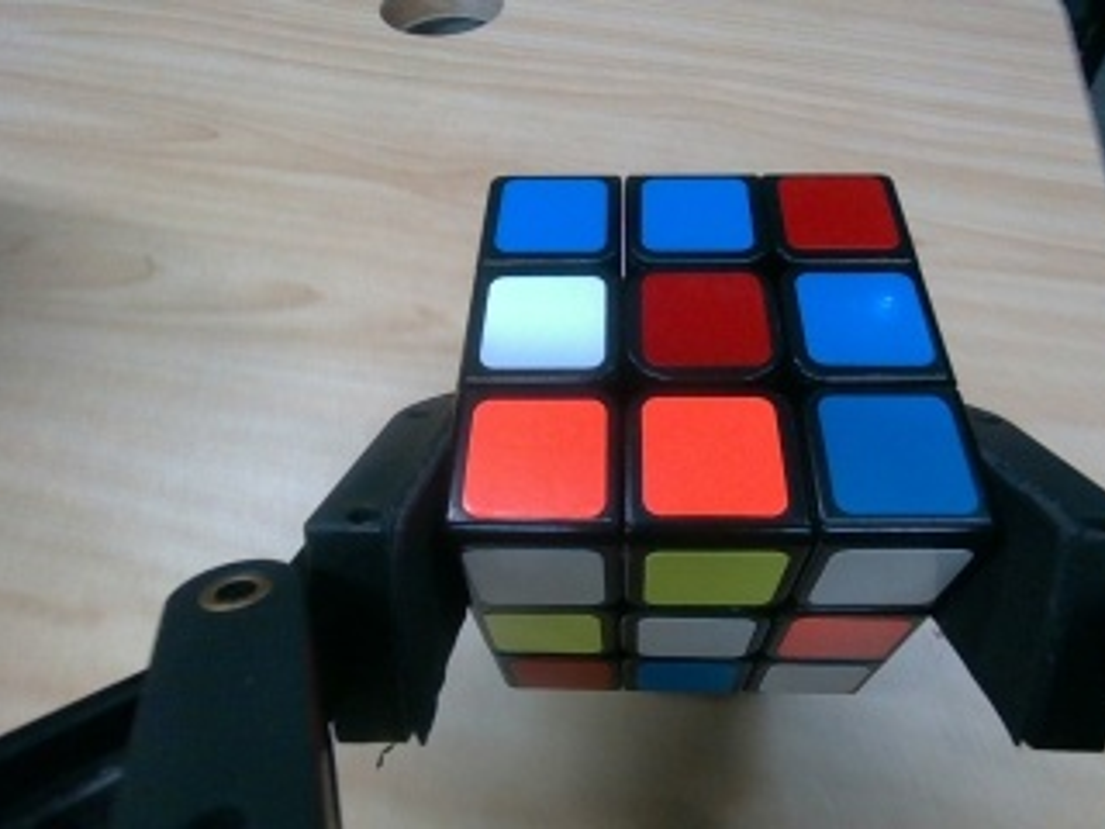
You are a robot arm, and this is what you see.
Width-wise, the colour cube at x=716, y=516 comes in at 52 millimetres.
Seen from the camera, the colour cube at x=716, y=516 lies at a depth of 71 millimetres.
